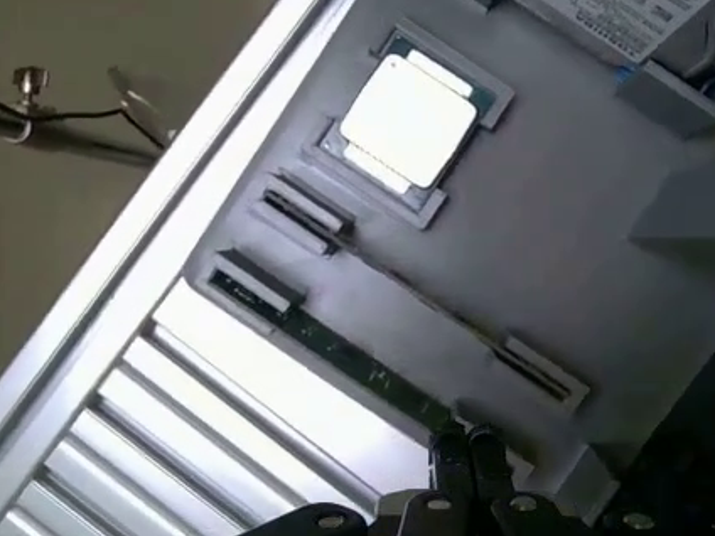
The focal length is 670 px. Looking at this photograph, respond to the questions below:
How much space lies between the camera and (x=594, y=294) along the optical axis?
25.6cm

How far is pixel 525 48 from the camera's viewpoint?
0.846 ft

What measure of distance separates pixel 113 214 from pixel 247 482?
97.7cm

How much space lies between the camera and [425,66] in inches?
9.88

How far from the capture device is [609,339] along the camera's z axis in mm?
256

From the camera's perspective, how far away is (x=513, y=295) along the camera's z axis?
26.1 cm

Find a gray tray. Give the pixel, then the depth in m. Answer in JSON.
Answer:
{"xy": [601, 260], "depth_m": 0.256}

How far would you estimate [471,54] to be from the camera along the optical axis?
0.854 ft

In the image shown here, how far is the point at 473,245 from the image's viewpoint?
262 mm

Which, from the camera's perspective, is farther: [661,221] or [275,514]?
[275,514]

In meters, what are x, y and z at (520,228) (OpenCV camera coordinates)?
(0.065, -0.016, 0.260)

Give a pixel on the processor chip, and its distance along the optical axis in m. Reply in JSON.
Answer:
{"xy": [408, 130], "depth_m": 0.251}

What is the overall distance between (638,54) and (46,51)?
3.906ft

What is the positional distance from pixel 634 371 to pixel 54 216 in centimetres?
113.0

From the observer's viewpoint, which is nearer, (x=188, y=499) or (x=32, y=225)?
(x=188, y=499)

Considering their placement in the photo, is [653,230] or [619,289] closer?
[653,230]

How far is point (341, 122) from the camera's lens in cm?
25.5

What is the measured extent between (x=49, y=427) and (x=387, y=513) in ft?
0.736

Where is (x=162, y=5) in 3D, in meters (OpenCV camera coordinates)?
(-0.328, -0.445, 1.151)

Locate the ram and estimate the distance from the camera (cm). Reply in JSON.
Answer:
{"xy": [371, 364], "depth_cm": 26.3}
